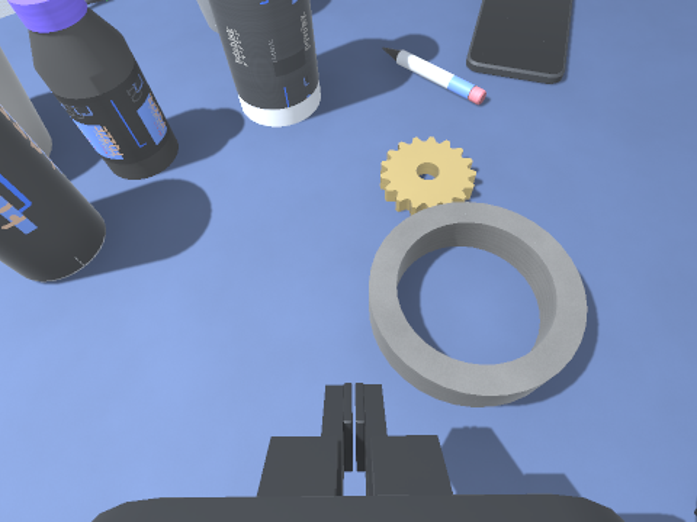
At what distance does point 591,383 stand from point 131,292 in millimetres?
244

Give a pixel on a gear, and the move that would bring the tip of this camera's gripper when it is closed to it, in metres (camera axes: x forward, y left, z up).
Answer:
[426, 163], offset (0.136, -0.046, 0.104)

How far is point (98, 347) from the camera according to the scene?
0.231 metres

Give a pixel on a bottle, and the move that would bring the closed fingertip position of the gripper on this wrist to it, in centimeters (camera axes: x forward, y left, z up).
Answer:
(99,86), offset (9.3, 13.0, 13.4)

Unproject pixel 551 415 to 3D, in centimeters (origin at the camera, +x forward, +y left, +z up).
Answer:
(20.5, -9.4, -7.2)

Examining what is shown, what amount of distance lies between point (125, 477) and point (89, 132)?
0.185 metres

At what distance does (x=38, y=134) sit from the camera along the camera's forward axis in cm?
28.7

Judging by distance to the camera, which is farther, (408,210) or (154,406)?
(408,210)

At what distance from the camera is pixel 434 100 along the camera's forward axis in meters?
0.312

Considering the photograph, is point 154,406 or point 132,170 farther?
point 132,170

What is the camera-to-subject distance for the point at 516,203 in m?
0.265

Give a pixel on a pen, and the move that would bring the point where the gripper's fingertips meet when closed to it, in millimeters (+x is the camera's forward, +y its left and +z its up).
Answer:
(437, 76), offset (177, -62, 175)

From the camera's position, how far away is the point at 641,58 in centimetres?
32.5

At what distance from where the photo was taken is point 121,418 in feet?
0.697

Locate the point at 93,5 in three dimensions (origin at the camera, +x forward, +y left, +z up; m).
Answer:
(0.388, 0.223, 0.225)

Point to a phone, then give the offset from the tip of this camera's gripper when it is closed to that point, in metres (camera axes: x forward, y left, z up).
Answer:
[522, 39], offset (0.194, -0.128, 0.210)

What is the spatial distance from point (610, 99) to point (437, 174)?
0.145 m

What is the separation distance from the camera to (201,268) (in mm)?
252

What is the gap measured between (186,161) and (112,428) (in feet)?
0.549

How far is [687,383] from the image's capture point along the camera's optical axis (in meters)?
0.209
